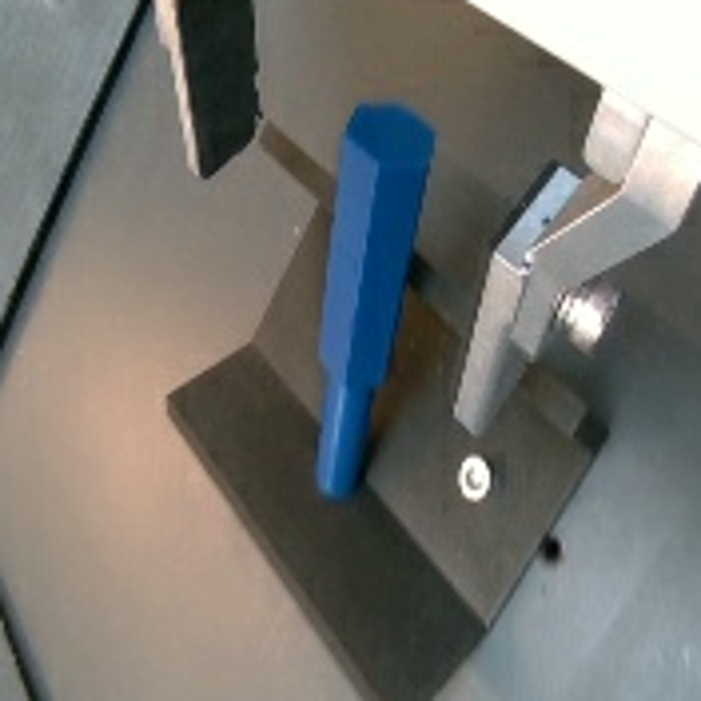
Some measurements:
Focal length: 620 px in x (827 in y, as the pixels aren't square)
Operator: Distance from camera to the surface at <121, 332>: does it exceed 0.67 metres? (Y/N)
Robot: N
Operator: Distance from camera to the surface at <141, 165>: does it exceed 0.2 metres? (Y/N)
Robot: Y
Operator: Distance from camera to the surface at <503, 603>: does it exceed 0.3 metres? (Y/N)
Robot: N
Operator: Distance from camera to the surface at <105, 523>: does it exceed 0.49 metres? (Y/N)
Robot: N
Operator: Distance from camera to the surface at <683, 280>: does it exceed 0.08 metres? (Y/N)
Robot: Y
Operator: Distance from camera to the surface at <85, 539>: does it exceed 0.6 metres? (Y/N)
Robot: N
